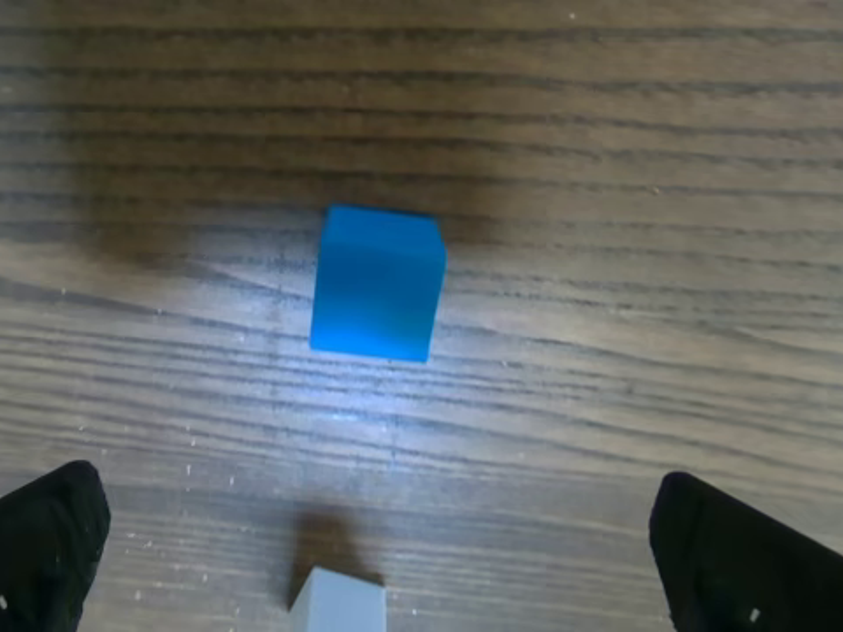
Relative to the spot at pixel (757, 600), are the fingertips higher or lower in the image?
Higher.
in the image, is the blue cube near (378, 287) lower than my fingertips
No.
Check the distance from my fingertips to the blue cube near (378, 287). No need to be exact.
Roughly 4 cm.
